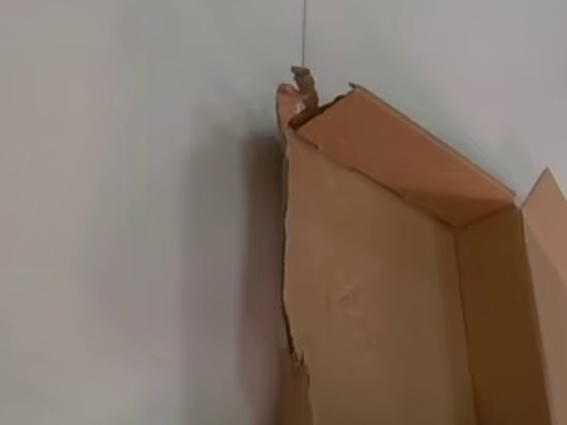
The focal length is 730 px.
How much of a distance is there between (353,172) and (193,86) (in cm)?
12.2

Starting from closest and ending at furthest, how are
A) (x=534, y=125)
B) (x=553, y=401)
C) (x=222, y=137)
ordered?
(x=222, y=137)
(x=553, y=401)
(x=534, y=125)

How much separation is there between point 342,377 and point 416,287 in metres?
0.105

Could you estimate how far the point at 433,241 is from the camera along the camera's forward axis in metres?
0.510

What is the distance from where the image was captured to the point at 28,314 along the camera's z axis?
29.1cm

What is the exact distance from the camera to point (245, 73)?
1.472 feet

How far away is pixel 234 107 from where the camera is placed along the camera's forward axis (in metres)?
0.428

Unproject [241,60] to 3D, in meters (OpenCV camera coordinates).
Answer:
(-0.026, -0.093, 0.451)

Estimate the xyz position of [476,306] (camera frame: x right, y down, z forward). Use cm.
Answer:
(12.9, 6.3, 49.9)

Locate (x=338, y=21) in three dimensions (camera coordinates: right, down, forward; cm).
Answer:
(4.0, -14.1, 54.7)

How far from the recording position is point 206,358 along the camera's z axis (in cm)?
34.3

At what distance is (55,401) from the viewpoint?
11.17 inches

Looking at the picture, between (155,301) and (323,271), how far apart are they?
0.380 ft

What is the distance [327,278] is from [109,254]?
0.451 ft

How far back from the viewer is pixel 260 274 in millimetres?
388

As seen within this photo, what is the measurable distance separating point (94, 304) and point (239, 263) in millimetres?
92

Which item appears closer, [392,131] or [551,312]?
[392,131]

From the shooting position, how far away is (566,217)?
0.581 m

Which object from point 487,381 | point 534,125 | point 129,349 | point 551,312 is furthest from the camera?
point 534,125

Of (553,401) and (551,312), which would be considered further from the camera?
(551,312)

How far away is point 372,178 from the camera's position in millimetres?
482

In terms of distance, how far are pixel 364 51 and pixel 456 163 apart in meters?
0.133

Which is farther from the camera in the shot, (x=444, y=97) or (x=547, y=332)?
(x=444, y=97)
